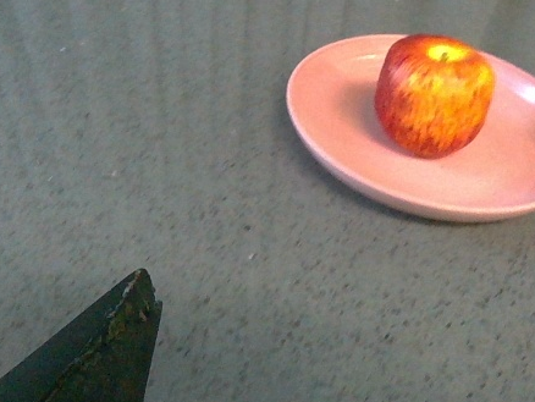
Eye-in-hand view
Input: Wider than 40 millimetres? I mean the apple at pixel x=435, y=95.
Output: Yep
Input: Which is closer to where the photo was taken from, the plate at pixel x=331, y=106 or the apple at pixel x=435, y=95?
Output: The apple
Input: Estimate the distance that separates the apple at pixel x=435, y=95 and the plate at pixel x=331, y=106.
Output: 88 millimetres
